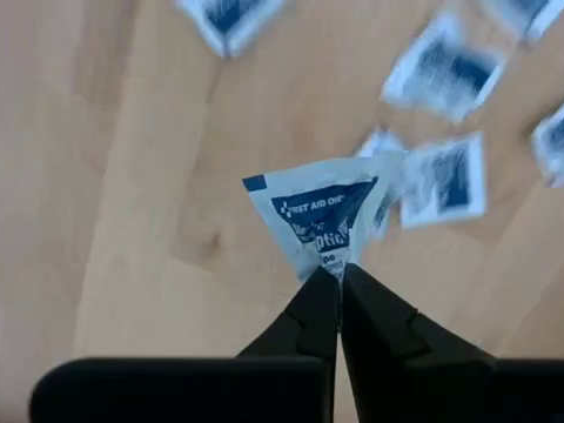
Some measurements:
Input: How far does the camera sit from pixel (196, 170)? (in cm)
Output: 21.9 cm
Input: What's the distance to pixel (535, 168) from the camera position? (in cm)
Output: 20.8 cm
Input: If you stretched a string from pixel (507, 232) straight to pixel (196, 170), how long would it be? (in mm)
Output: 187 mm
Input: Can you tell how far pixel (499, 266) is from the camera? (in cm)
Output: 23.1 cm
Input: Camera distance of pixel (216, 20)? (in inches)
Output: 7.4 in
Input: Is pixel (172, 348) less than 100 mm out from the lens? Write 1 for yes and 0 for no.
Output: 0
